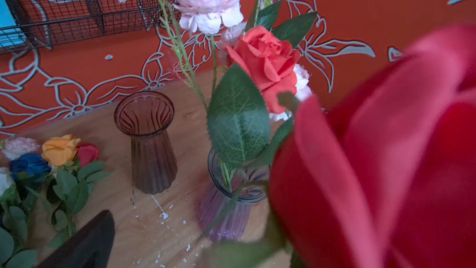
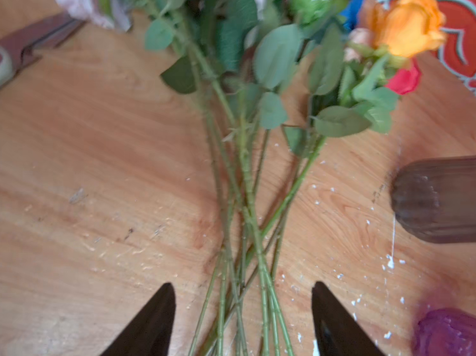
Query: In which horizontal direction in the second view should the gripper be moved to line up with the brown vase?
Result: right
